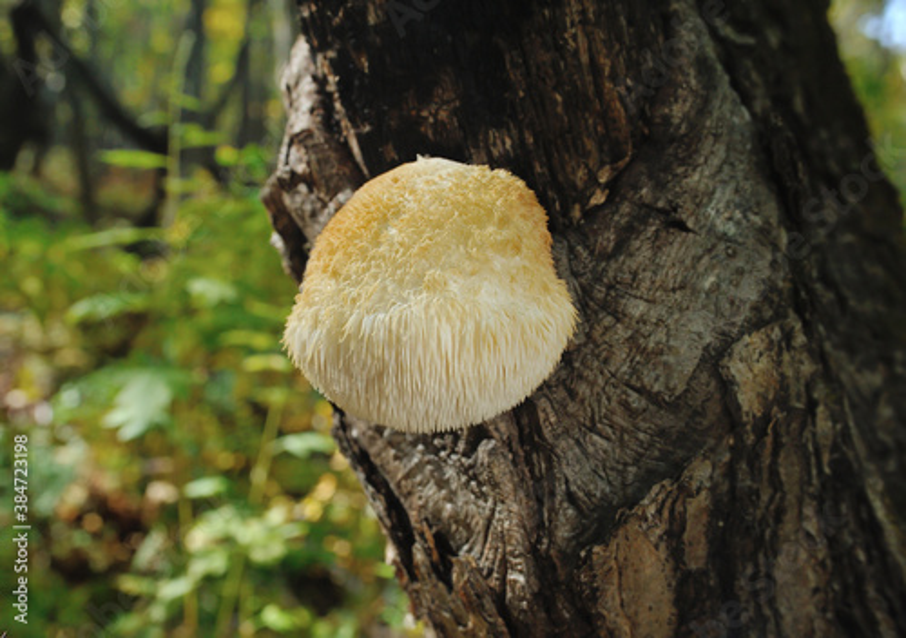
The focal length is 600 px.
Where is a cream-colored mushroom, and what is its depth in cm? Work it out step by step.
Position in the image: (433, 299)
Endpoints: (318, 386), (546, 216)
Span in pixels = √((546 − 318)² + (386 − 216)²) = 284 px
Physical span ≈ 14.2 cm
Distance = focal length × physical span / span in pixels = 600 × 14.2 / 284 = 30.0 cm
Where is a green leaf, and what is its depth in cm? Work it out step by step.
Position in the image: (111, 238)
Endpoints: (64, 243), (160, 232)
Span in pixels = √((160 − 64)² + (243 − 232)²) = 97 px
Physical span ≈ 11.1 cm
Distance = focal length × physical span / span in pixels = 600 × 11.1 / 97 = 68.7 cm
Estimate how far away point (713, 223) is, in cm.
36.2
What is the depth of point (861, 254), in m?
0.490
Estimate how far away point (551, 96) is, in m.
0.345
